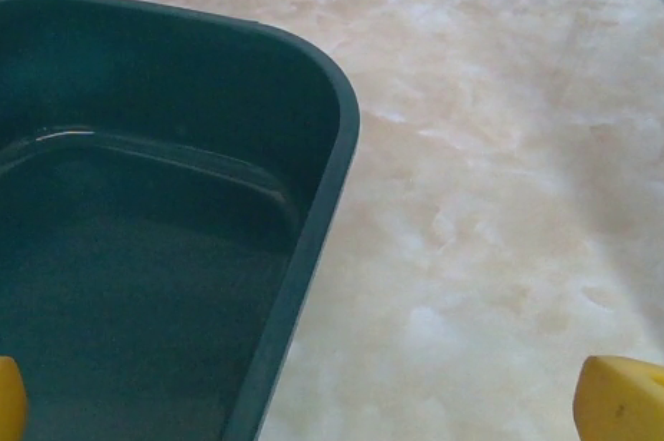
(1) Should the hand be moved left or right to match up with the teal bin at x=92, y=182?
Solution: Left
(2) Let me know the depth of the teal bin. A rough figure will do.
Solution: 22 cm
